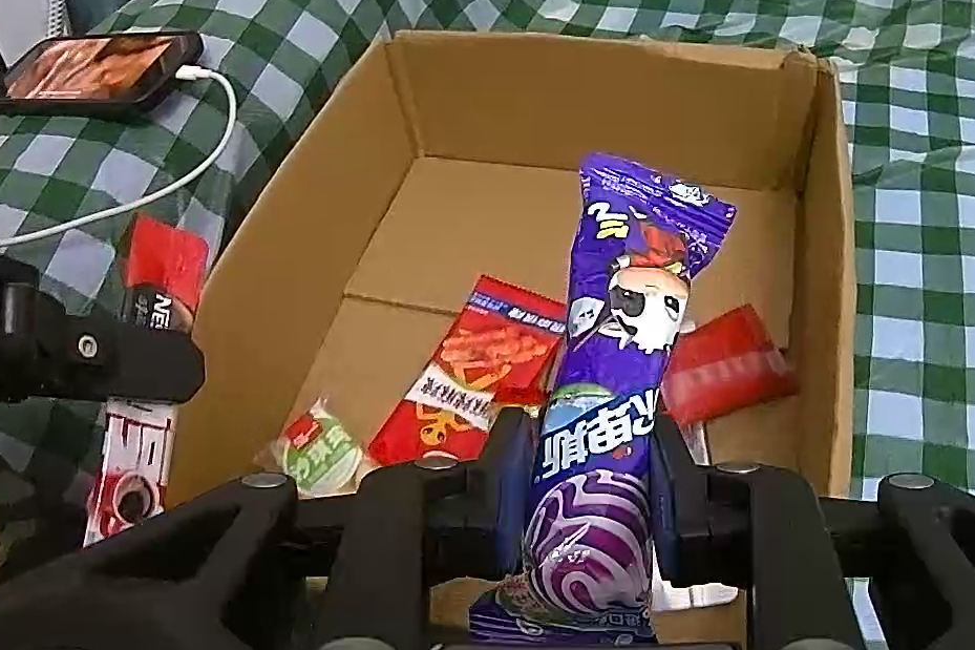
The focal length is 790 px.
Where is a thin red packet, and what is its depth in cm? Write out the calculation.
Pixel: (727, 364)
Opposite edges: (707, 323), (737, 408)
Apparent size = √((737 − 707)² + (408 − 323)²) = 90 px
Actual size ≈ 4.6 cm
Distance = focal length × actual size ÷ apparent size = 790 × 4.6 ÷ 90 = 40.4 cm
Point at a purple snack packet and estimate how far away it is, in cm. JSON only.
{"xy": [651, 231], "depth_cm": 15.7}
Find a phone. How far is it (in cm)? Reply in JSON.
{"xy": [73, 75], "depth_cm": 40.5}
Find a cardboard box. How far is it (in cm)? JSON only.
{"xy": [436, 170], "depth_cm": 52.3}
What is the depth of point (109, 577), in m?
0.064
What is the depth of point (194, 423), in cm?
31.6
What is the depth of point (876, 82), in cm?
60.4
